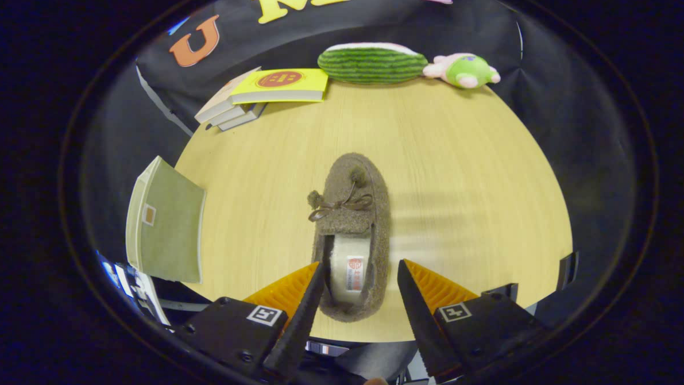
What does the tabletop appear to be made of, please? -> Light-coloured wood
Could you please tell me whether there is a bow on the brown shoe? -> Yes, there is.
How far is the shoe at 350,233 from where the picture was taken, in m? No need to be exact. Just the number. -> 0.19
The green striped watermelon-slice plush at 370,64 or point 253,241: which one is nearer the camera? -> point 253,241
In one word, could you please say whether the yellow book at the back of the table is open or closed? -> Closed
